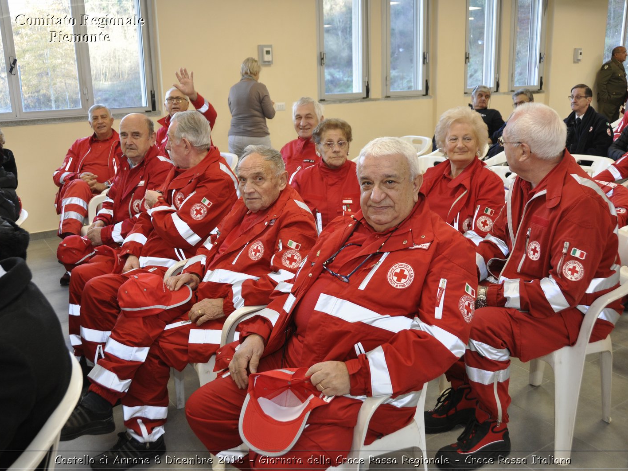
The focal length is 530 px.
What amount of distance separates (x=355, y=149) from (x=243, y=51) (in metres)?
2.21

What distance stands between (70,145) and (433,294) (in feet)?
17.4

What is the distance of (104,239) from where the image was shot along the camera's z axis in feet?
10.8

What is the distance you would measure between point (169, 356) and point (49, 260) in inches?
136

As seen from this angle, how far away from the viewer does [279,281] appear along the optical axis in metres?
2.18

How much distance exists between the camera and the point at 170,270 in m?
2.63

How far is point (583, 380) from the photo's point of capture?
8.71 feet

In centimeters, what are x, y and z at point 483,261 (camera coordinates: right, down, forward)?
(78, 12, 243)

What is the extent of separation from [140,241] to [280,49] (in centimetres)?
479

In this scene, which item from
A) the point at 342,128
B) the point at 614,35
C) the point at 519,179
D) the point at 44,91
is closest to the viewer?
the point at 519,179

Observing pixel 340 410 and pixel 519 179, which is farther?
pixel 519 179

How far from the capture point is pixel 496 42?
369 inches

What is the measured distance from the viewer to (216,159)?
2835mm

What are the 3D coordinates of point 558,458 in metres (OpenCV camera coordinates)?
(0.95, 0.86, 2.04)

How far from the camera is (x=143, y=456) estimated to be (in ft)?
7.06

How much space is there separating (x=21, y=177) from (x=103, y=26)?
1.91 metres

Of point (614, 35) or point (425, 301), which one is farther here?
point (614, 35)

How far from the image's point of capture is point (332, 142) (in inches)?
131

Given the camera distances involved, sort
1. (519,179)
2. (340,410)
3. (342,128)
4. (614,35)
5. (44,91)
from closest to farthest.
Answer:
(340,410)
(519,179)
(342,128)
(44,91)
(614,35)

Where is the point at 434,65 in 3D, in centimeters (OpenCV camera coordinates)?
(192, -271, 840)

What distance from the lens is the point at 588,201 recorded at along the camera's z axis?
198 cm

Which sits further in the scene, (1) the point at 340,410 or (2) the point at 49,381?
(1) the point at 340,410

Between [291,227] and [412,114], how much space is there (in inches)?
259
